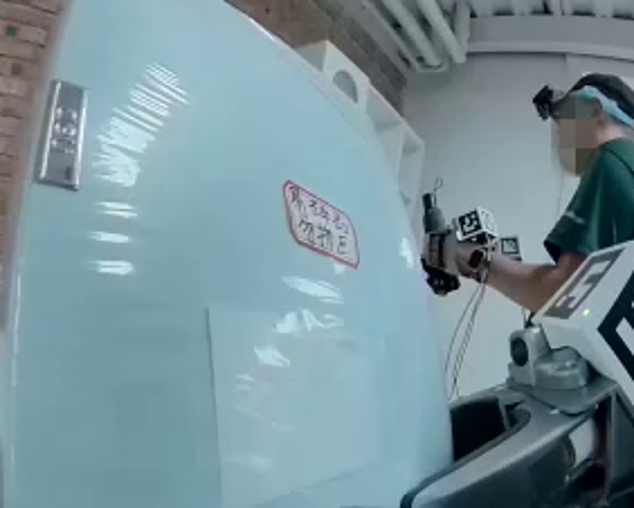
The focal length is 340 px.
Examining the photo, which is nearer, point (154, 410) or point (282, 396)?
point (154, 410)

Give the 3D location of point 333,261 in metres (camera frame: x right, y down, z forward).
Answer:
(0.005, 0.003, 0.119)

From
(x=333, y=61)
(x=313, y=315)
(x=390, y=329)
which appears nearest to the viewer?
(x=313, y=315)

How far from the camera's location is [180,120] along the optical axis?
3.53 inches

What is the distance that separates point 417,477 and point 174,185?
0.136 metres

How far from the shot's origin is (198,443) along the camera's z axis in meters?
0.054

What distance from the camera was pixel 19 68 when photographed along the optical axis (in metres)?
0.701

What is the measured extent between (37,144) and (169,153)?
3.2 centimetres

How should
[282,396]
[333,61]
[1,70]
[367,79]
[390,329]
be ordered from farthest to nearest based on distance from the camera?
[367,79]
[333,61]
[1,70]
[390,329]
[282,396]

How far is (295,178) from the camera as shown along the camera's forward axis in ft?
0.396

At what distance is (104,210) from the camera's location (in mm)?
59

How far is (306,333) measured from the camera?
0.313 ft

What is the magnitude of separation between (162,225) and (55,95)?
1.60 inches

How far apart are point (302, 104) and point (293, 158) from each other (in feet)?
0.121

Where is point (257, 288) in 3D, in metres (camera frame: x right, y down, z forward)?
(-0.014, 0.008, 0.085)

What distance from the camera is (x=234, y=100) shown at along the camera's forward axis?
115 mm

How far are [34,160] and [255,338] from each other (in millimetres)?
62

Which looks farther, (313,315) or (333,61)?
(333,61)

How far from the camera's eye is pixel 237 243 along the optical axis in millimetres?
86

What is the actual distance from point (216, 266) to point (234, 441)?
40 millimetres

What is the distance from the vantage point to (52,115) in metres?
0.060

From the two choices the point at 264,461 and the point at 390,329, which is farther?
the point at 390,329

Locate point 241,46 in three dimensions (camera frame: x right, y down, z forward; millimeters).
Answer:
(-24, -86, 137)
